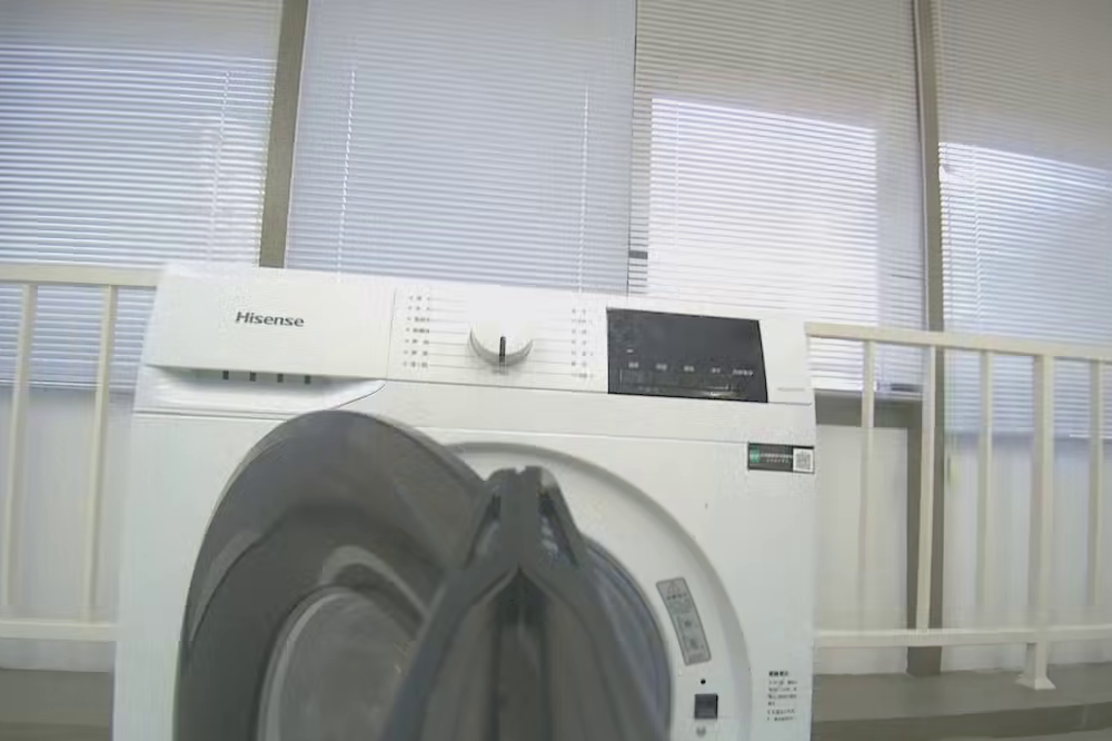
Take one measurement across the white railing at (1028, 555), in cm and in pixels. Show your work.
Actual size ≈ 87.0 cm
Opposite edges: (1028, 341), (1028, 683)
Apparent size = 683 - 341 = 342 px
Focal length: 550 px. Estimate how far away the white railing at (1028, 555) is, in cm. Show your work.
Depth = focal length * actual size / apparent size = 550 * 87.0 / 342 = 139.9 cm
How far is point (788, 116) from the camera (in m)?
1.504
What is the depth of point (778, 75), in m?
1.507
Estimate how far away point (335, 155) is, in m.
1.360
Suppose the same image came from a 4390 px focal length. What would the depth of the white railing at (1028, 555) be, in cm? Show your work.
Depth = focal length * actual size / apparent size = 4390 * 87.0 / 342 = 1116.8 cm
